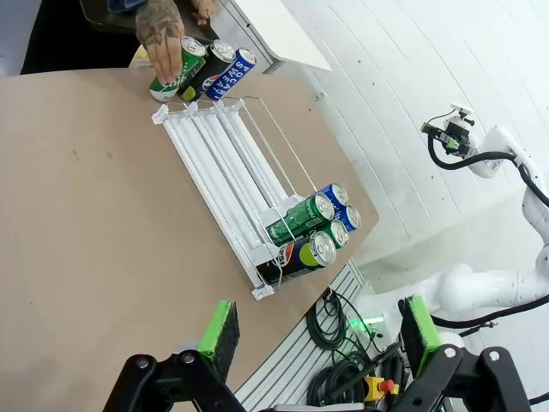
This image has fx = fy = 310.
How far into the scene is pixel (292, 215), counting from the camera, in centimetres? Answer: 54.5 centimetres
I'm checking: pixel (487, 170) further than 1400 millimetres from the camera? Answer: no
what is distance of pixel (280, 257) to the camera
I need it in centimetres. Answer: 49.2 centimetres
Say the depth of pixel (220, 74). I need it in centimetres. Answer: 56.2 centimetres
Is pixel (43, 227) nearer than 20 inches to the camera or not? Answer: yes
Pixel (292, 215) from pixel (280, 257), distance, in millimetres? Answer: 88 millimetres
